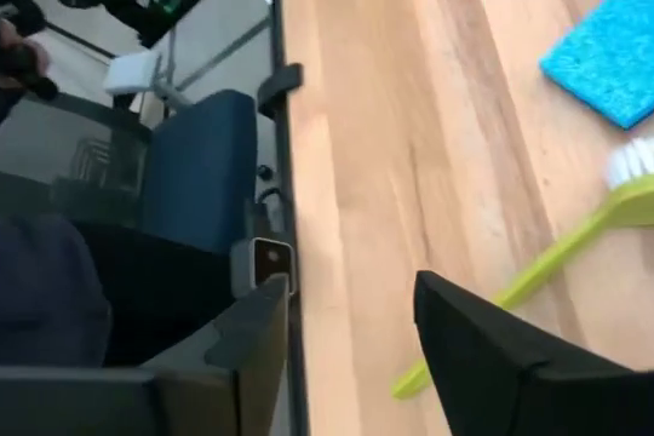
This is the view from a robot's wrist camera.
My fingers vs the blue sponge at (621, 62): how far apart, left to right in millimeters? Count right as positive.

146

Please report the distance between the lens and the blue sponge at (621, 62). (Unit: millimeters)

195

According to the camera on the gripper, do we move up or down to point at the blue sponge at (621, 62)?

up

